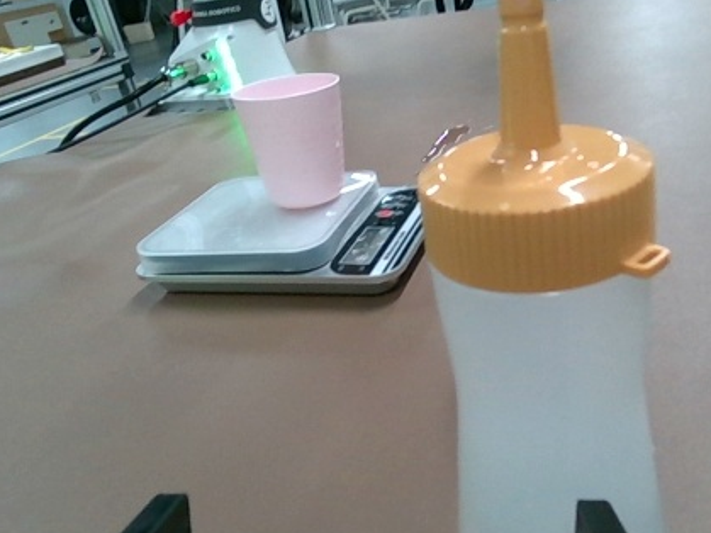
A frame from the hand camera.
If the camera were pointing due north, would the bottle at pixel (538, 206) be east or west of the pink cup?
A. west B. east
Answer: B
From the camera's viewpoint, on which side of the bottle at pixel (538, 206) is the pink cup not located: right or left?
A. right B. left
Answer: A
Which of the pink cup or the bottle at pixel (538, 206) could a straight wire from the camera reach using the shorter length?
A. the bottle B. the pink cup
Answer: A
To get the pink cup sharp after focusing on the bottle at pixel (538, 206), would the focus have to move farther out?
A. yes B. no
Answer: A
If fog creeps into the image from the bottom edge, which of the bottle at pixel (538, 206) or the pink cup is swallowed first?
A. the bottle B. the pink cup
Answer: A
